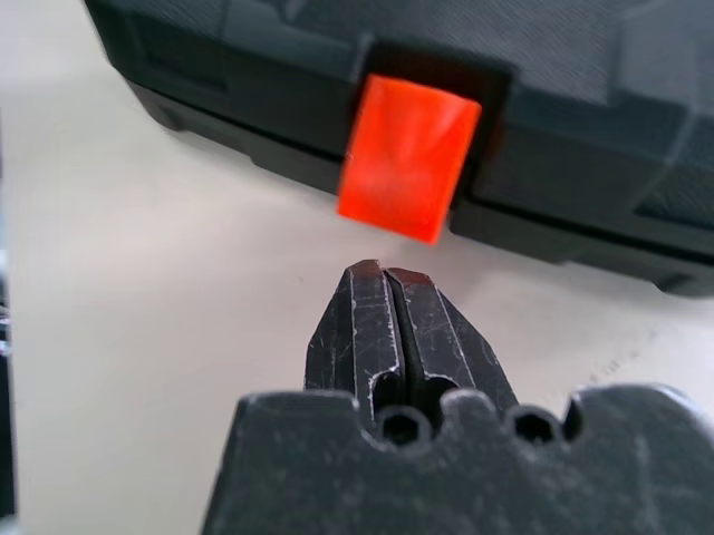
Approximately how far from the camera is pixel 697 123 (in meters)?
0.097

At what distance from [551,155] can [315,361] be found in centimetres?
8.0

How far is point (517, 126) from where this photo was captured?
0.342ft

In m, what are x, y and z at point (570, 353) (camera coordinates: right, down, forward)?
(0.069, 0.028, 0.138)

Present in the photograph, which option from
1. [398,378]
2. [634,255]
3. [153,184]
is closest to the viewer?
[398,378]

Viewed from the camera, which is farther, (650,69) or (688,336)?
(688,336)

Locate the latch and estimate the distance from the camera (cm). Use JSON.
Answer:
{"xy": [408, 156], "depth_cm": 10.9}

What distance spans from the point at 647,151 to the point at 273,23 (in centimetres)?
9.5

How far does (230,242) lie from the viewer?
6.14 inches

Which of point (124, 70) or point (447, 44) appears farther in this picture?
point (124, 70)

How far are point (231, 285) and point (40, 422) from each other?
6.8cm

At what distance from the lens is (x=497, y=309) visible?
14.4 centimetres

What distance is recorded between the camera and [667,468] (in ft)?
0.141

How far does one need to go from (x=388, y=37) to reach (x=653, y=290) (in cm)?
12.1

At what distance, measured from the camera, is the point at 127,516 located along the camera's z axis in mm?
118

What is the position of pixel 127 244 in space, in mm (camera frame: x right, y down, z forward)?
(-79, -7, 155)

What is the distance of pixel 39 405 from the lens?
131 mm

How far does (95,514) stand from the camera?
0.119 m
